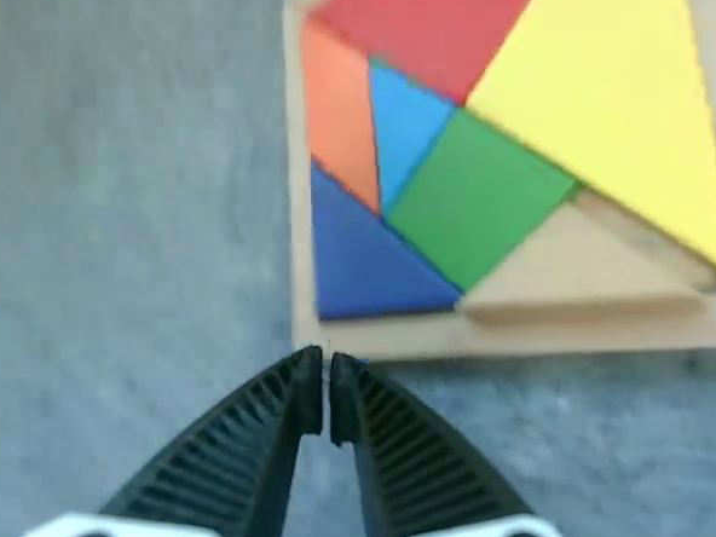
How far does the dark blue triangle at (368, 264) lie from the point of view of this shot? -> Around 147mm.
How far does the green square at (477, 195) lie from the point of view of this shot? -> Around 129mm.
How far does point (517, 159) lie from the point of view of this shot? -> Around 124mm.
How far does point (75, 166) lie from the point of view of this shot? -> Around 276mm.
